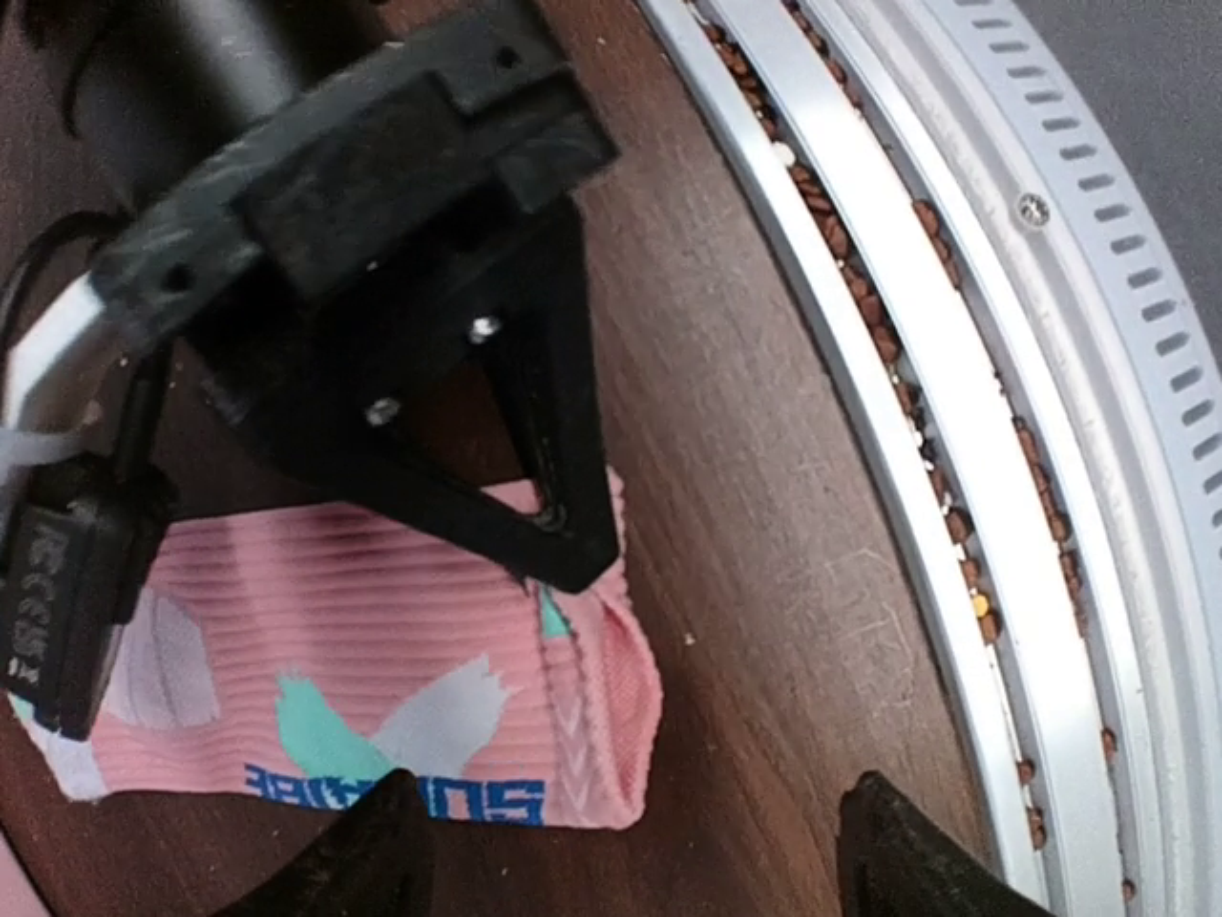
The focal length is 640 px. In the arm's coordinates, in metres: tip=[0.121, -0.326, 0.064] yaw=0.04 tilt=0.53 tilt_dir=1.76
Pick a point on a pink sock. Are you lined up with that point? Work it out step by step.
Pink sock: pixel (316, 648)
Spot straight below the gripper: (651, 728)
Error right in the image: about -0.087 m
Error up in the image: about 0.013 m
Image right, in the arm's axes = (cos(yaw), sin(yaw)) = (cos(0.04), sin(0.04)) = (0.999, 0.040)
Image up, in the arm's axes = (-sin(yaw), cos(yaw)) = (-0.040, 0.999)
Move = error right * image right + error up * image up = -0.087 * (0.999, 0.040) + 0.013 * (-0.040, 0.999) = (-0.087, 0.010) m
Goal = tip + move = (0.121, -0.326) + (-0.087, 0.010) = (0.034, -0.316) m
Length of the move = sqrt((-0.087)^2 + 0.010^2) = 0.088 m
Lined up (within 0.02 m)? 0.088 >= 0.02, so no
